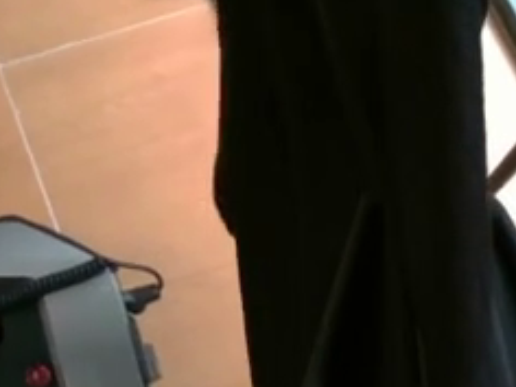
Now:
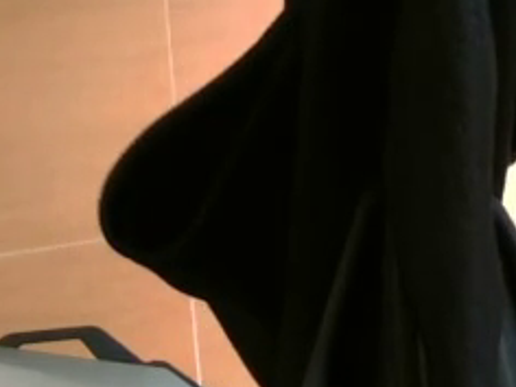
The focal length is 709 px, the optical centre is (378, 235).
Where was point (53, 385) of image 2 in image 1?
out of view
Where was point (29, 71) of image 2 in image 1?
out of view
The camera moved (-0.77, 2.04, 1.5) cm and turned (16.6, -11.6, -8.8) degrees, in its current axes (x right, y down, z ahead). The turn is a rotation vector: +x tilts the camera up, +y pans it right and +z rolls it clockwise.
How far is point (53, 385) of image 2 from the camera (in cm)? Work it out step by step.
Match in image 1: out of view, so can't triangulate
Depth ≈ 95.1 cm
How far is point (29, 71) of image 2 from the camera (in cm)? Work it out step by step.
Match in image 1: out of view, so can't triangulate
Depth ≈ 154.6 cm
